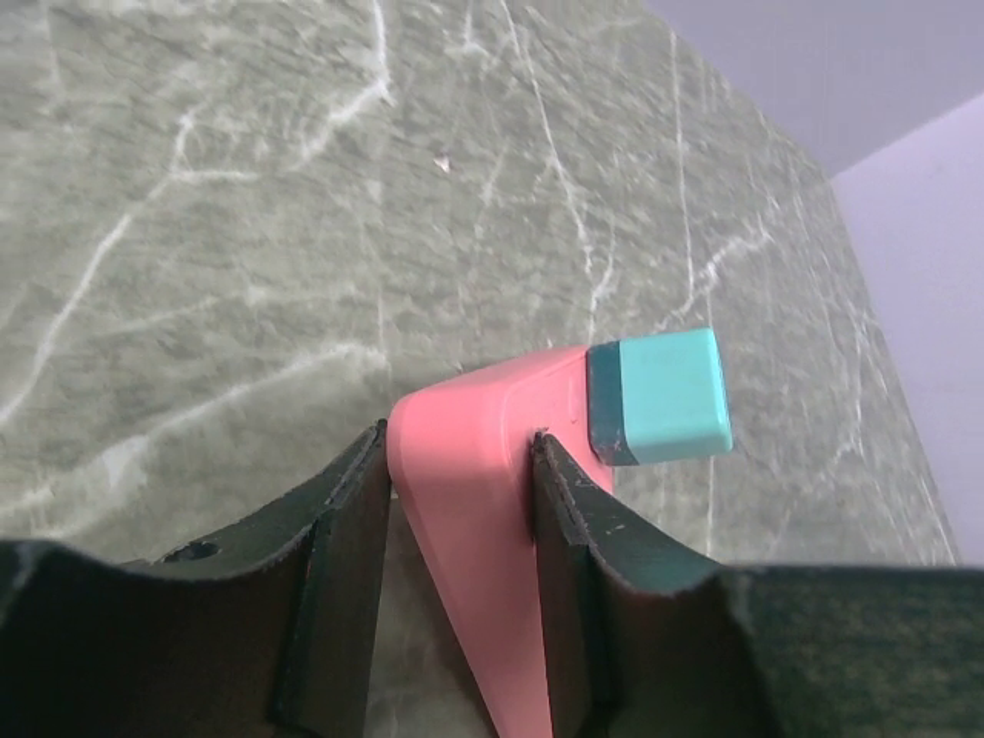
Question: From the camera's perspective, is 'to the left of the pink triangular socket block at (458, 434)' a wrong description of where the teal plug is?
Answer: yes

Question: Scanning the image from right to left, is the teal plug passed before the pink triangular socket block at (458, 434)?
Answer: yes

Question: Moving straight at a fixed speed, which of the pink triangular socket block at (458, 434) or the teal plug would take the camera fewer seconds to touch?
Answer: the pink triangular socket block

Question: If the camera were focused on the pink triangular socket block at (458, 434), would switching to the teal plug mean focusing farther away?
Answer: yes

